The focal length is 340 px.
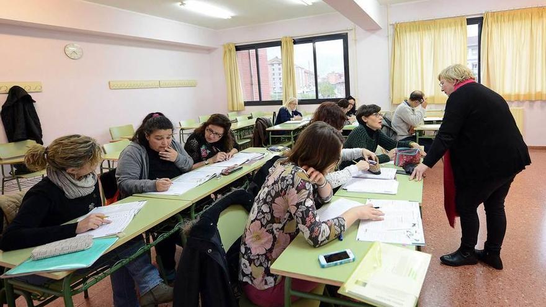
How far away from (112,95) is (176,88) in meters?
1.65

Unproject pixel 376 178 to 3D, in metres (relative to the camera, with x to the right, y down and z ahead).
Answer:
(0.65, 0.16, 2.11)

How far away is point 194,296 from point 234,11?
245 inches

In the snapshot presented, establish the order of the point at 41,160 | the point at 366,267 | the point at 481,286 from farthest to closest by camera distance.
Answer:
the point at 481,286, the point at 41,160, the point at 366,267

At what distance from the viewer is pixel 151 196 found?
204 cm

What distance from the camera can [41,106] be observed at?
16.4 ft

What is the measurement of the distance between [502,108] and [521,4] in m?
5.20

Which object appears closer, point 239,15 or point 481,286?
point 481,286

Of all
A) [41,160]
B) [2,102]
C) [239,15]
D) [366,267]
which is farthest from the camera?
[239,15]

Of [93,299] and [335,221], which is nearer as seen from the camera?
[335,221]

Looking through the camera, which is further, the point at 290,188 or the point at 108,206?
the point at 108,206

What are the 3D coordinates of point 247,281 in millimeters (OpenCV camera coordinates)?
(-103, 515, 1354)

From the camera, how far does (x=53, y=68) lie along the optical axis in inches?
203

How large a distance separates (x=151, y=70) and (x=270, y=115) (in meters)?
2.80

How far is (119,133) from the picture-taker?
5.86 meters

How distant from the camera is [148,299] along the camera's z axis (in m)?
1.90

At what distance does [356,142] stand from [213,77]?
664cm

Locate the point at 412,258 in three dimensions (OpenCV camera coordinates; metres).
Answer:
(0.48, 0.36, 1.16)

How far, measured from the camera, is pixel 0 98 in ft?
15.1

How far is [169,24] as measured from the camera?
6.82 metres

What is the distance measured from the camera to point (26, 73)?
15.9 feet

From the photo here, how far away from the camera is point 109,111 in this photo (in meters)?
5.98

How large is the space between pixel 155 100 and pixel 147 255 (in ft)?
18.1
